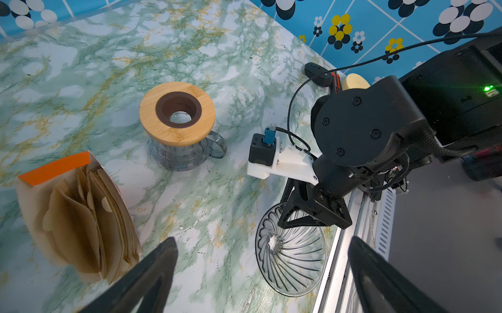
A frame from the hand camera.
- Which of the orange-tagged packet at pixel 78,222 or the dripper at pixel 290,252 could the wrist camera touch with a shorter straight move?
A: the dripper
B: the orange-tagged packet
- B
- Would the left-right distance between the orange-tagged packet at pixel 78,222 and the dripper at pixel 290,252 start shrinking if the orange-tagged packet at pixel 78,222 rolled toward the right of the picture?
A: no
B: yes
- B
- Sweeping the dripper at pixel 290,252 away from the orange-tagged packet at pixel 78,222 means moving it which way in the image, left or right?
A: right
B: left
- A
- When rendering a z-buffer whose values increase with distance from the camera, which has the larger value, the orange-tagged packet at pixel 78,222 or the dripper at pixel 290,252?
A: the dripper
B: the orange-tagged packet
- A
